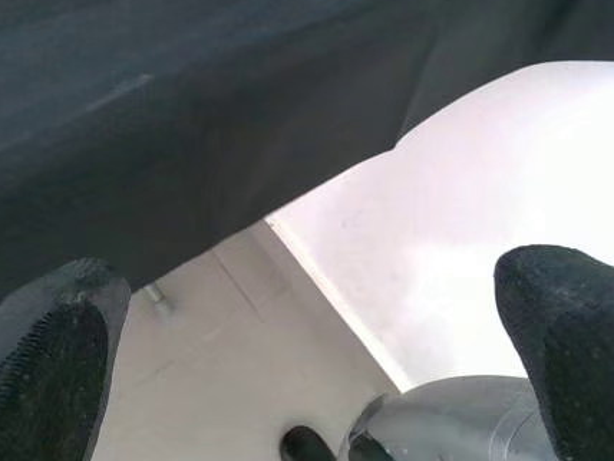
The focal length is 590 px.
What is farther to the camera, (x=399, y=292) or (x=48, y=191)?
(x=399, y=292)

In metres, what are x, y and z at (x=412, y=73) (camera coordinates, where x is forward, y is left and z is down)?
(0.306, -0.055, -0.081)

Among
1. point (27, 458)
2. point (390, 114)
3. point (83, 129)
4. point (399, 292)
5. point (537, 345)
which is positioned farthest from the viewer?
point (399, 292)

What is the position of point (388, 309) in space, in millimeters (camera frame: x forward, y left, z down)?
(887, -120, 117)

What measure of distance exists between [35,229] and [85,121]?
0.041 meters

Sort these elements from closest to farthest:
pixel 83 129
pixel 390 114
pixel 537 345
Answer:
1. pixel 537 345
2. pixel 83 129
3. pixel 390 114

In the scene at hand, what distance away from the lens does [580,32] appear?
41.3 centimetres

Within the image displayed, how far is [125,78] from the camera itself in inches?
7.58

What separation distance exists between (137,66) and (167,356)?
723 mm

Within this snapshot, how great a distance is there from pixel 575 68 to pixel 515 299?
42.3cm

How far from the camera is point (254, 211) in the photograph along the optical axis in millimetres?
293

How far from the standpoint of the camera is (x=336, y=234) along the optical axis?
89.4 centimetres

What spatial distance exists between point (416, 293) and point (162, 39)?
65.3cm

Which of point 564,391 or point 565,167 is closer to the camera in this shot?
point 564,391

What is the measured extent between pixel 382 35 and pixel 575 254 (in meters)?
0.188

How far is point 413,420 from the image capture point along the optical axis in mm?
497

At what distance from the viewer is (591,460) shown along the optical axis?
7.8 centimetres

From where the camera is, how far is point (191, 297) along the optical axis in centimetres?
89.9

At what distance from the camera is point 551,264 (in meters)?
0.095

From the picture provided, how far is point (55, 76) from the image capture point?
0.609ft

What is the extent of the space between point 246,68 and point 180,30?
27 mm

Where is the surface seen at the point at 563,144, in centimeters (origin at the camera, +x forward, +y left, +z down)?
(49.9, -21.3, -7.2)
